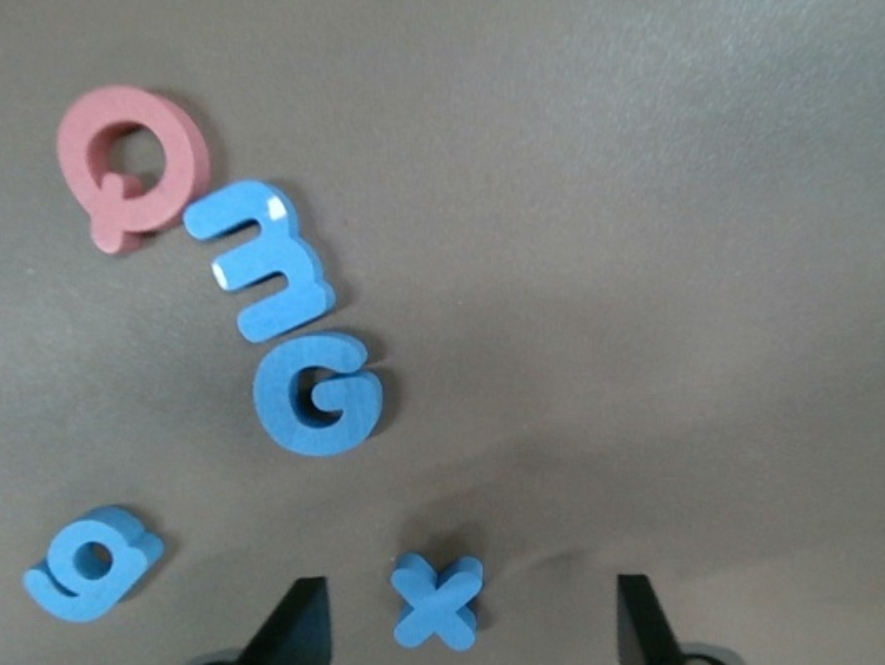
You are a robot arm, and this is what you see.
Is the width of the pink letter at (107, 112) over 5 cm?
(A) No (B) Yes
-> A
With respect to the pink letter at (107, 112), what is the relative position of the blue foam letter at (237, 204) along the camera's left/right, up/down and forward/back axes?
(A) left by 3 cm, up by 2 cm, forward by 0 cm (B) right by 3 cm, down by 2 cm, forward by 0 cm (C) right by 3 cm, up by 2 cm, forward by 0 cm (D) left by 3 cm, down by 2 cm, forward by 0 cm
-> B
